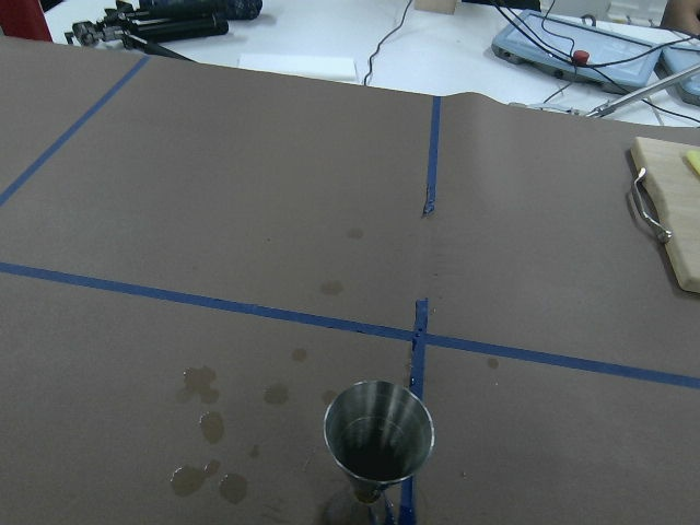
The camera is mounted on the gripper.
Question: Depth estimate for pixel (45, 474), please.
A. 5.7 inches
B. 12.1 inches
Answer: B

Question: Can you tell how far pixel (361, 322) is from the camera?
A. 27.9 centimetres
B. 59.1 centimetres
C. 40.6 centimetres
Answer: C

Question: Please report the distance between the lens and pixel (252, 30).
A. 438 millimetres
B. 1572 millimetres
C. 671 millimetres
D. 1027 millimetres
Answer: D

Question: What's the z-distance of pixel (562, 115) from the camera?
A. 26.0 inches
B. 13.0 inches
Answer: A

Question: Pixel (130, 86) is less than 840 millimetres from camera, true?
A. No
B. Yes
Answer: B

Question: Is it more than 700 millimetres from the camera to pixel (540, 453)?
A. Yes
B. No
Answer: B

